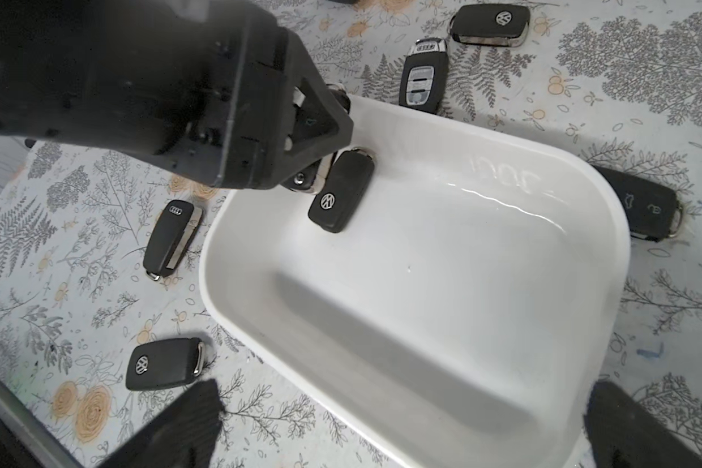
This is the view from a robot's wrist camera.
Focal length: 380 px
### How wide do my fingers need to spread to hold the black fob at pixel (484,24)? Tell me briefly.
Probably around 1.4 inches.

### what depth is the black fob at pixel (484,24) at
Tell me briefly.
About 12.7 inches.

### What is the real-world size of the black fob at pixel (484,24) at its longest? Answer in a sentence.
It's 2.6 inches long.

